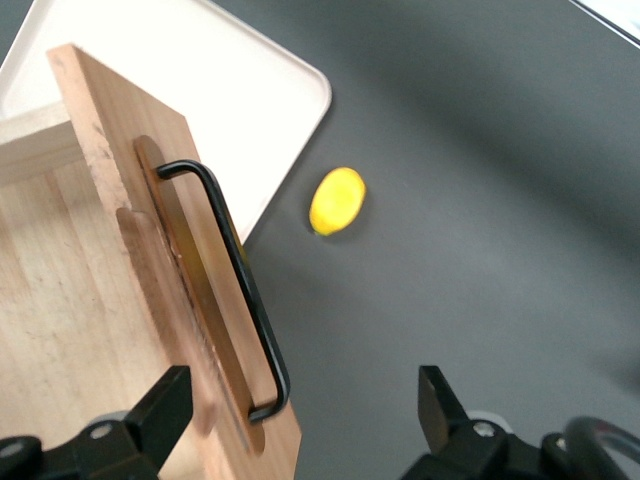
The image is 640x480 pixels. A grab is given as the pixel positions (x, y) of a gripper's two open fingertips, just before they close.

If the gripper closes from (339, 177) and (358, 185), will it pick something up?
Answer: No

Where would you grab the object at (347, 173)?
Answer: [[309, 189], [364, 215]]

